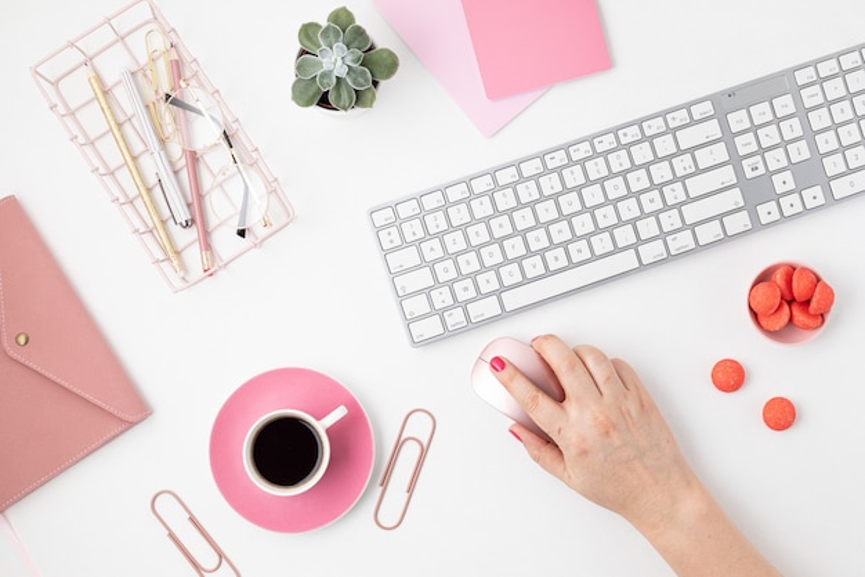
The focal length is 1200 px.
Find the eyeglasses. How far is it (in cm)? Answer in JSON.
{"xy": [228, 177], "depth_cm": 80.1}
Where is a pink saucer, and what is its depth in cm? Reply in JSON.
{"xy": [341, 449], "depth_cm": 78.5}
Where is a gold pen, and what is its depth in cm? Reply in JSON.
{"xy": [134, 169], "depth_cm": 79.3}
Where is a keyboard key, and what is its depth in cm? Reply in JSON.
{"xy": [569, 280], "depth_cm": 78.6}
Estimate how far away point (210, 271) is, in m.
0.788
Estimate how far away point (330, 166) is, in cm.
80.2
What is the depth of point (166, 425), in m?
0.798
